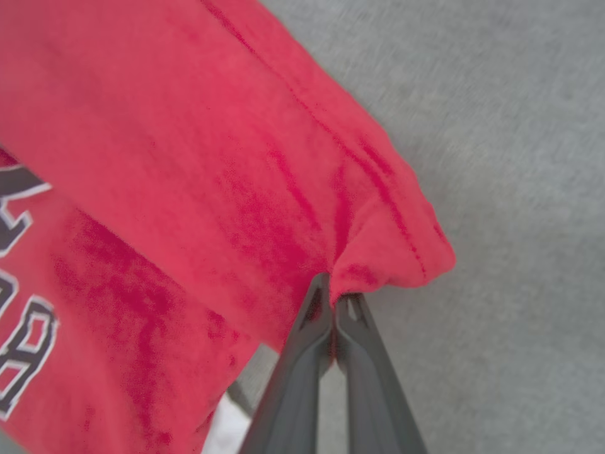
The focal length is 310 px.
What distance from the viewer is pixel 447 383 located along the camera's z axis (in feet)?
0.430

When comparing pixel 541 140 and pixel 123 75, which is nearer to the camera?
pixel 541 140

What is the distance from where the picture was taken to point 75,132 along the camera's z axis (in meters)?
0.161

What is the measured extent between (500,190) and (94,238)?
187 mm

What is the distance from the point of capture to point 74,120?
16.4 centimetres

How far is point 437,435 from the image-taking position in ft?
0.437

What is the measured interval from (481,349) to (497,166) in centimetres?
7.8

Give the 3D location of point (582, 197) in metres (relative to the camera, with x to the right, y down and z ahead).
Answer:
(0.118, -0.013, 0.123)

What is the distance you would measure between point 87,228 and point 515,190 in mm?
195

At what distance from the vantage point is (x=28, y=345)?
16.5cm

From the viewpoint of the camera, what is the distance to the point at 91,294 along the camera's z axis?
0.159 m

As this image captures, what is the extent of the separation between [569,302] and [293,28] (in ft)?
0.563

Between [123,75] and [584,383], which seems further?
[123,75]

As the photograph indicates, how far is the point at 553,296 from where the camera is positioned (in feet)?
0.404

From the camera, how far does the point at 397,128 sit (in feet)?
0.442

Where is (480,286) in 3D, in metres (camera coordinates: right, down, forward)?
(0.075, 0.025, 0.128)

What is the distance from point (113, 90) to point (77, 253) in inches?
3.30

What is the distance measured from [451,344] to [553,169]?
8.6 cm

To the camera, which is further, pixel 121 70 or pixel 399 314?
pixel 121 70

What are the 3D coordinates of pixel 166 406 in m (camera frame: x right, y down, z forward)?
(-0.062, 0.082, 0.147)

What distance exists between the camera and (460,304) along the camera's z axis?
129mm
